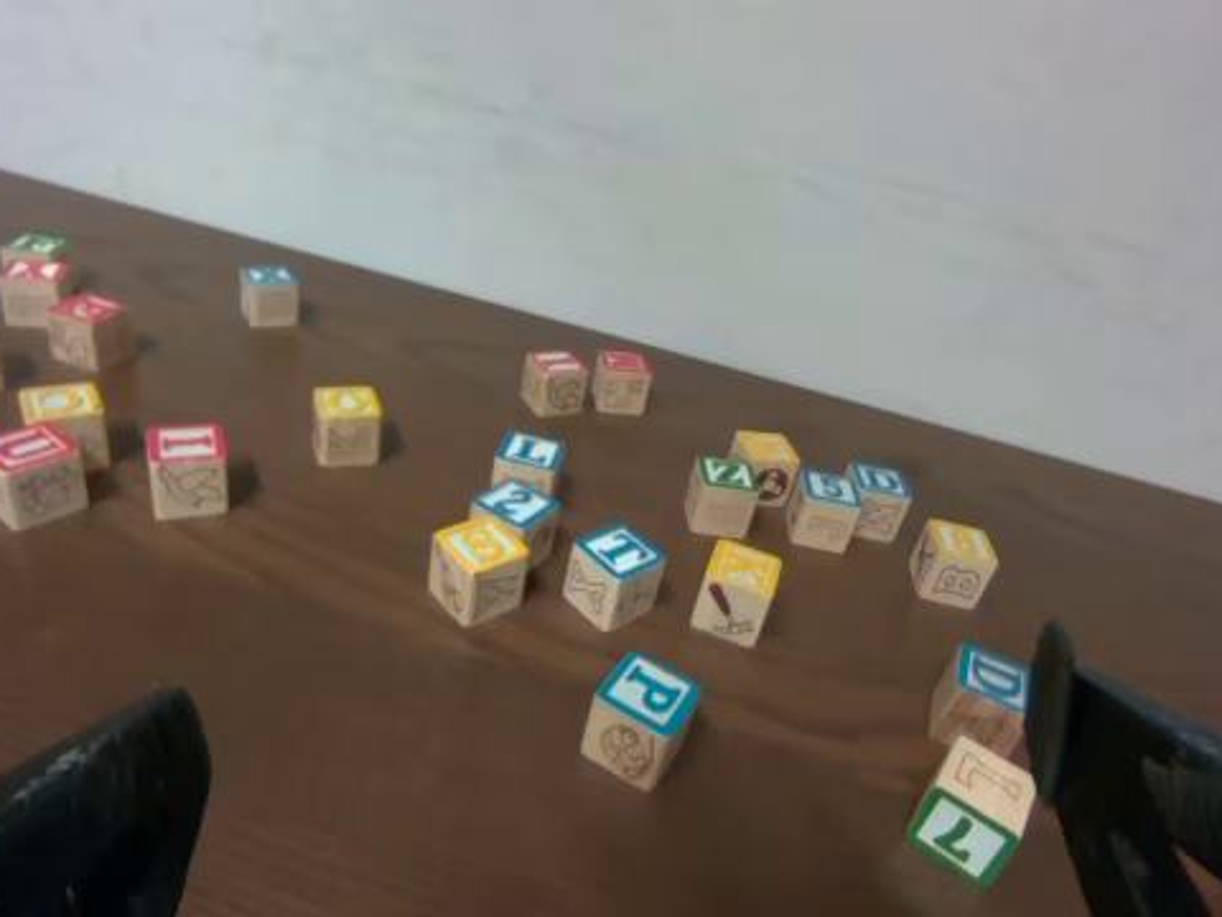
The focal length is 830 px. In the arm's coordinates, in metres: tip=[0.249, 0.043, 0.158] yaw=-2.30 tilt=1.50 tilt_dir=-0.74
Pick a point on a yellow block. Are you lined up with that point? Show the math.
Yellow block: pixel (744, 569)
Going straight down, the gripper lands: below the picture
Offset right in the picture: about 0.080 m
Offset up in the picture: about 0.227 m
Picture right, in the arm's axes = (cos(yaw), sin(yaw)) = (cos(-2.30), sin(-2.30)) = (-0.666, -0.746)
Picture up, in the arm's axes = (-sin(yaw), cos(yaw)) = (0.746, -0.666)
Move = offset right * picture right + offset up * picture up = 0.080 * (-0.666, -0.746) + 0.227 * (0.746, -0.666) = (0.116, -0.211) m
New position = tip + move = (0.249, 0.043) + (0.116, -0.211) = (0.365, -0.168) m
Length of the move = sqrt(0.116^2 + (-0.211)^2) = 0.241 m
Lined up (within 0.02 m)? 0.241 >= 0.02, so no
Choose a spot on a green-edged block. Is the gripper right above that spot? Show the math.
Green-edged block: pixel (958, 831)
Going straight down, the gripper lands: below the picture
Offset right in the picture: about 0.148 m
Offset up in the picture: about 0.121 m
Picture right, in the arm's axes = (cos(yaw), sin(yaw)) = (cos(-2.30), sin(-2.30)) = (-0.666, -0.746)
Picture up, in the arm's axes = (-sin(yaw), cos(yaw)) = (0.746, -0.666)
Move = offset right * picture right + offset up * picture up = 0.148 * (-0.666, -0.746) + 0.121 * (0.746, -0.666) = (-0.008, -0.191) m
New position = tip + move = (0.249, 0.043) + (-0.008, -0.191) = (0.241, -0.148) m
Length of the move = sqrt((-0.008)^2 + (-0.191)^2) = 0.191 m
Lined up (within 0.02 m)? 0.191 >= 0.02, so no
